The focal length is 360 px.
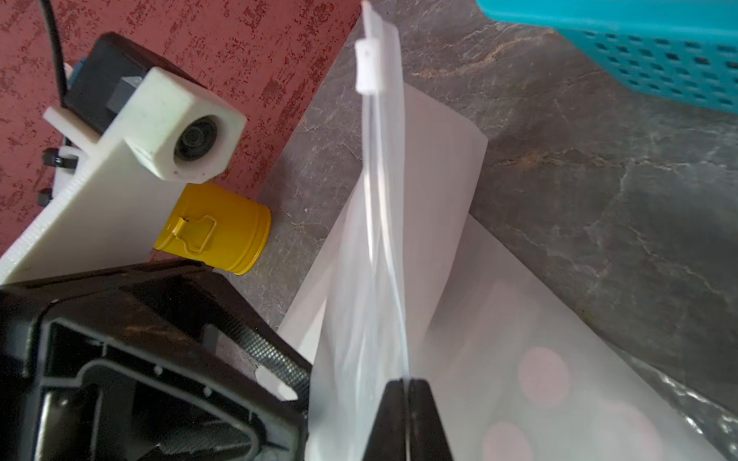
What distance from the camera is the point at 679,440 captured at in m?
0.14

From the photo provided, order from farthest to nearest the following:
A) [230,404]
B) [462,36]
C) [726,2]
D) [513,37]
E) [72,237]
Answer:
[462,36] → [513,37] → [72,237] → [230,404] → [726,2]

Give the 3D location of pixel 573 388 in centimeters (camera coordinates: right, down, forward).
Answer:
(10.0, 7.2, 17.3)

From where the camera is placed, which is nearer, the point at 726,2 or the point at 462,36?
the point at 726,2

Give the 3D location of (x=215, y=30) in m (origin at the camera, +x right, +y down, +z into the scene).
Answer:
(-0.211, -0.262, 0.511)

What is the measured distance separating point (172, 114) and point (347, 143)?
30.0 cm

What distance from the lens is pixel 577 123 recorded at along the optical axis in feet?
0.70

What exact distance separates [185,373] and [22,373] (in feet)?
0.14

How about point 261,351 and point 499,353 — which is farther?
point 499,353

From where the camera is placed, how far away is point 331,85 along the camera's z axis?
507 mm

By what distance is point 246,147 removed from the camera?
1.960 feet

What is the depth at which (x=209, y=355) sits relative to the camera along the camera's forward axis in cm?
12.8

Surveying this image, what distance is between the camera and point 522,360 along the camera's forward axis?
7.65 inches

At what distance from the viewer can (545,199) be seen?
0.703 feet

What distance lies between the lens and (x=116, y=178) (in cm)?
14.0

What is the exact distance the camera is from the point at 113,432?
0.424 ft

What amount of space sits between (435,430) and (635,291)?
144mm

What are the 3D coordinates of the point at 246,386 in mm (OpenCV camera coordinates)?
(-37, 45, 123)

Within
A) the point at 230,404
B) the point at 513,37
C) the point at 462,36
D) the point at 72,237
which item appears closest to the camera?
the point at 230,404

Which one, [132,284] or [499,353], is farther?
[499,353]

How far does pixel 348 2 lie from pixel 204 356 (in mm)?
589

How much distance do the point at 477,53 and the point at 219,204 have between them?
32.8cm

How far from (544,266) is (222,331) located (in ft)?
0.55
